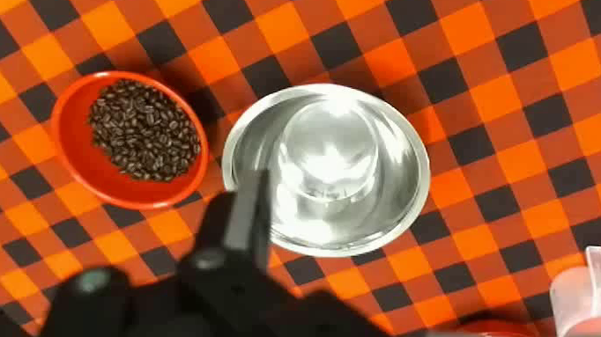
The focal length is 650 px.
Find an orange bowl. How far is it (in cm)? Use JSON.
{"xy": [76, 129], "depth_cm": 67.5}
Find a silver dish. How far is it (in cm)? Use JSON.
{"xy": [330, 156], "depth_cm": 68.6}
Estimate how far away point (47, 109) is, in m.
0.708
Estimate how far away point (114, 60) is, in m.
0.669
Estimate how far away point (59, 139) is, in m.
0.657
